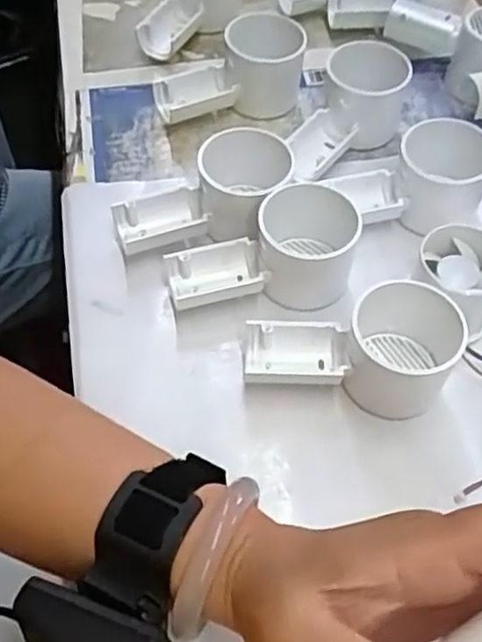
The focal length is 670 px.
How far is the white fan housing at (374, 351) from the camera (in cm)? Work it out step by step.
Edges: (247, 322), (449, 375)
True span: about 11.5 cm
Apparent span = sqrt((449 - 247)^2 + (375 - 322)^2) = 209 px
Distance from the camera = focal length * true span / apparent span = 670 * 11.5 / 209 = 36.9 cm
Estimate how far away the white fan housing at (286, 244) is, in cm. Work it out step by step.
Edges: (165, 263), (353, 263)
True span: about 11.3 cm
Apparent span = 353 - 165 = 188 px
Distance from the camera = focal length * true span / apparent span = 670 * 11.3 / 188 = 40.3 cm
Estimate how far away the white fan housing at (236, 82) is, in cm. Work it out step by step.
Edges: (156, 83), (300, 82)
True span: about 10.7 cm
Apparent span = sqrt((300 - 156)^2 + (83 - 82)^2) = 144 px
Distance from the camera = focal length * true span / apparent span = 670 * 10.7 / 144 = 49.8 cm
